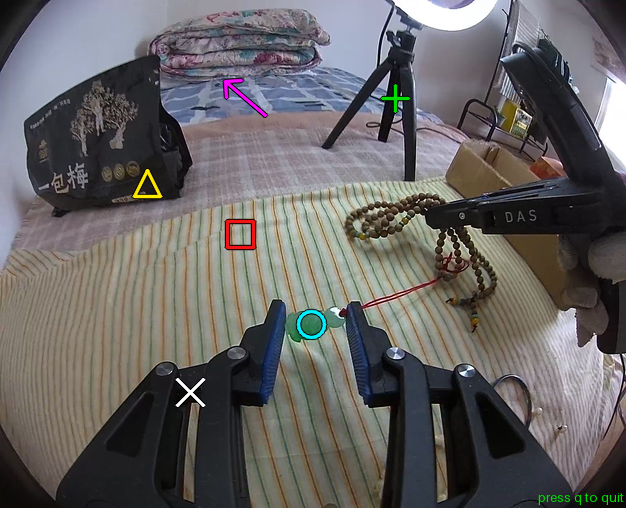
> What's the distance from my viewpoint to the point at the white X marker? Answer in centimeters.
6.0 centimeters.
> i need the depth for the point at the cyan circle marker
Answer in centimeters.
11.6 centimeters.
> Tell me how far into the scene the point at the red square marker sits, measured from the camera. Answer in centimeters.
19.0 centimeters.
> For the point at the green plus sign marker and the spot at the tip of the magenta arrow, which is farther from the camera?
The spot at the tip of the magenta arrow.
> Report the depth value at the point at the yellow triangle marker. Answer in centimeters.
19.1 centimeters.
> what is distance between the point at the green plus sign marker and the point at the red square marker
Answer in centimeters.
28.4 centimeters.
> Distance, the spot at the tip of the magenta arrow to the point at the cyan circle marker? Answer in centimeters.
89.5 centimeters.
